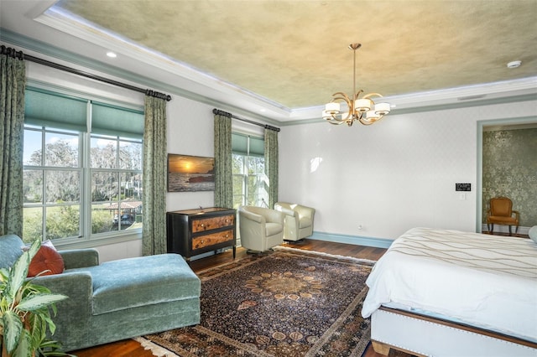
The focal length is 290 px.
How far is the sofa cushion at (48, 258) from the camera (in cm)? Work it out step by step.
Endpoints: (47, 240), (47, 275)
Actual span ≈ 28.1 cm
Apparent span = 275 − 240 = 35 px
Distance from the camera = focal length × actual span / apparent span = 290 × 28.1 / 35 = 232.8 cm
